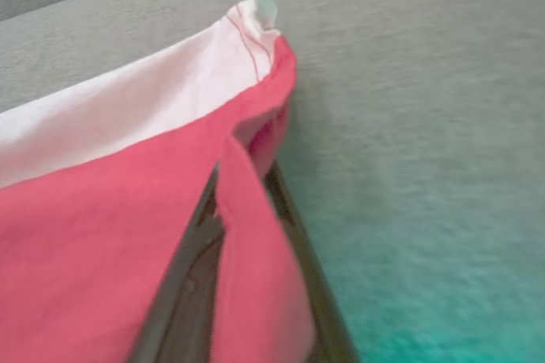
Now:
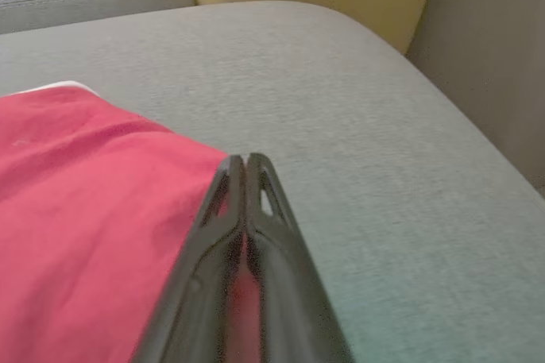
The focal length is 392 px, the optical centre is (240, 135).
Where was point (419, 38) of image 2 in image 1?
out of view
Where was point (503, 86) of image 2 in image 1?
out of view
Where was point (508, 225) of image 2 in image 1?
out of view
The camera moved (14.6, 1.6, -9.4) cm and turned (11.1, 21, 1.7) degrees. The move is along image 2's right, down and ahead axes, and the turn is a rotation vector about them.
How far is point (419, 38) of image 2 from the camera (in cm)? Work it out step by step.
Same point in image 1: out of view, so can't triangulate
Estimated depth ≈ 59.4 cm
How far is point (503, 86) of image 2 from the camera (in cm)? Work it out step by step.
Same point in image 1: out of view, so can't triangulate
Estimated depth ≈ 49.3 cm
